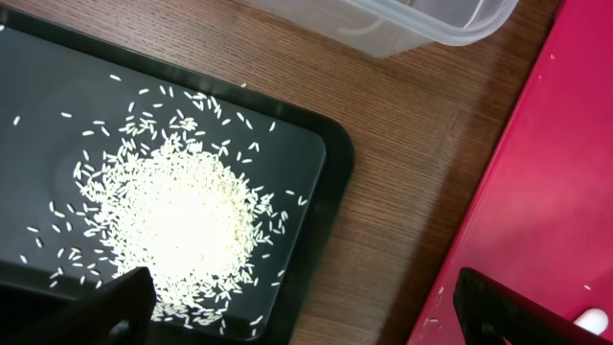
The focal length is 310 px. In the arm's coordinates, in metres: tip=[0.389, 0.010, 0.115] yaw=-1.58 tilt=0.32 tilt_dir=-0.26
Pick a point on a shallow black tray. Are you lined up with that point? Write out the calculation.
Shallow black tray: pixel (330, 161)
Going straight down, the gripper lands at: (291, 195)
Offset right in the picture ≈ 0.027 m
Offset up in the picture ≈ 0.024 m
Picture right, in the arm's axes = (cos(yaw), sin(yaw)) = (cos(-1.58), sin(-1.58)) = (-0.009, -1.000)
Picture up, in the arm's axes = (-sin(yaw), cos(yaw)) = (1.000, -0.009)
Move = offset right × picture right + offset up × picture up = 0.027 × (-0.009, -1.000) + 0.024 × (1.000, -0.009) = (0.024, -0.027) m
New position = tip + move = (0.389, 0.010) + (0.024, -0.027) = (0.413, -0.017) m
Distance to move = √(0.024² + (-0.027)²) = 0.036 m
Lined up (within 0.02 m)? 0.036 ≥ 0.02, so no
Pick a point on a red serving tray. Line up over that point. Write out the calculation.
Red serving tray: pixel (534, 236)
Going straight down, the gripper lands at: (291, 195)
Offset right in the picture ≈ 0.191 m
Offset up in the picture ≈ -0.035 m
Picture right, in the arm's axes = (cos(yaw), sin(yaw)) = (cos(-1.58), sin(-1.58)) = (-0.009, -1.000)
Picture up, in the arm's axes = (-sin(yaw), cos(yaw)) = (1.000, -0.009)
Move = offset right × picture right + offset up × picture up = 0.191 × (-0.009, -1.000) + (-0.035) × (1.000, -0.009) = (-0.037, -0.191) m
New position = tip + move = (0.389, 0.010) + (-0.037, -0.191) = (0.352, -0.181) m
Distance to move = √((-0.037)² + (-0.191)²) = 0.195 m
Lined up before moving (within 0.02 m)? 0.195 ≥ 0.02, so no
